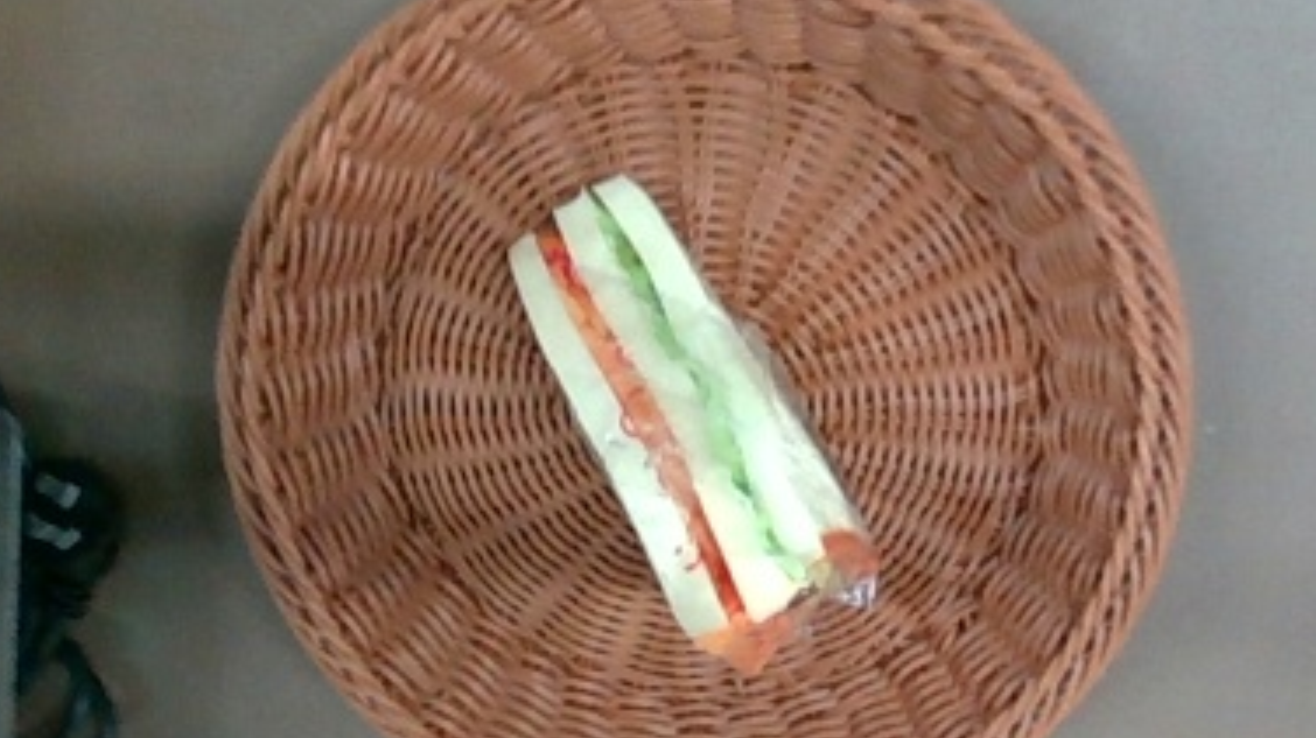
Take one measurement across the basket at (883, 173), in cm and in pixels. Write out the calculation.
Actual size ≈ 29.2 cm
Opposite edges: (222, 386), (1188, 386)
Size in the image = 1188 - 222 = 966 px
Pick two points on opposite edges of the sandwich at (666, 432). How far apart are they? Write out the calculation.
Actual size ≈ 5.4 cm
Opposite edges: (604, 467), (773, 375)
Size in the image = √((773 - 604)² + (467 - 375)²) = 192 px
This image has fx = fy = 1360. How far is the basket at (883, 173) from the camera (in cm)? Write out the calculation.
Distance = focal length · actual size / size in the image = 1360 · 29.2 / 966 = 41.1 cm
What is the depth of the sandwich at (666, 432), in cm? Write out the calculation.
Distance = focal length · actual size / size in the image = 1360 · 5.4 / 192 = 38.3 cm
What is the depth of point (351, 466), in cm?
45.5
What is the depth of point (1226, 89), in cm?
42.2
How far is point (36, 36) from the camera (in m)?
0.440
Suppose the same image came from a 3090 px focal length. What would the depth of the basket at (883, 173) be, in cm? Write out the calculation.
Distance = focal length · actual size / size in the image = 3090 · 29.2 / 966 = 93.4 cm
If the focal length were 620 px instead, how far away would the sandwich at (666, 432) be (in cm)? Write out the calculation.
Distance = focal length · actual size / size in the image = 620 · 5.4 / 192 = 17.4 cm
